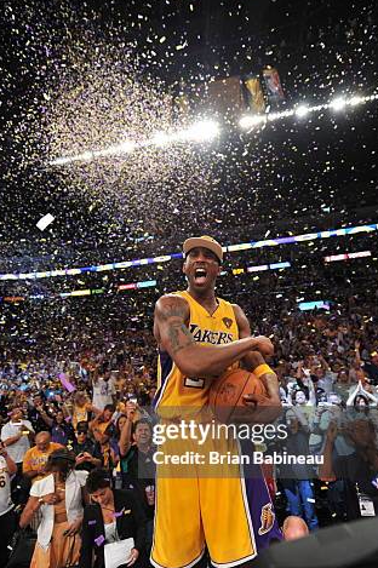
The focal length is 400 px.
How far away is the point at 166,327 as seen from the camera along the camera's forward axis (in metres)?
2.11

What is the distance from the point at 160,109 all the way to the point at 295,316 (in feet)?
34.2

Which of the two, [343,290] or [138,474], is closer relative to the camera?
[138,474]

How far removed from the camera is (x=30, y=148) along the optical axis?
51.0ft

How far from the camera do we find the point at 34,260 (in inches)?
1151

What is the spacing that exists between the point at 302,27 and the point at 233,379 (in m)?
12.6

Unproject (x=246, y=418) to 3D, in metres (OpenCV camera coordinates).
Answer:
(0.30, 0.71, 2.06)

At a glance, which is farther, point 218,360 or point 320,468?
point 320,468

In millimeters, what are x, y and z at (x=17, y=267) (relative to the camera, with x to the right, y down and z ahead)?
(-12344, -1145, 29441)

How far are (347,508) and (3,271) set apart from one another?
29176mm

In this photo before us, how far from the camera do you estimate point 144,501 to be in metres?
4.50

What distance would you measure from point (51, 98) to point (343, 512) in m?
11.2

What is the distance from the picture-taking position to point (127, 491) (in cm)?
428

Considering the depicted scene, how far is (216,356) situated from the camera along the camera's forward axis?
6.13 ft

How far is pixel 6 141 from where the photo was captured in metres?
13.6

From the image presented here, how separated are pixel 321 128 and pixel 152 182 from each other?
28.6 feet

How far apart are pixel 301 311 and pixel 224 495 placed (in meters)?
18.5

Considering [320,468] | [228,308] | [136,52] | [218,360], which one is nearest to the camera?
[218,360]

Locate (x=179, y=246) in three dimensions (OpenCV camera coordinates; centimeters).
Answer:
(-59, -240, 2678)

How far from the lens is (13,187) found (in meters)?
18.1

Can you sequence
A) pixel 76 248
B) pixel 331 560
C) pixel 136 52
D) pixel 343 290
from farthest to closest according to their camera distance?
pixel 76 248 → pixel 343 290 → pixel 136 52 → pixel 331 560

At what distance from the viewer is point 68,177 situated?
1984 centimetres

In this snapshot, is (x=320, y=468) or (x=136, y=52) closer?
(x=320, y=468)
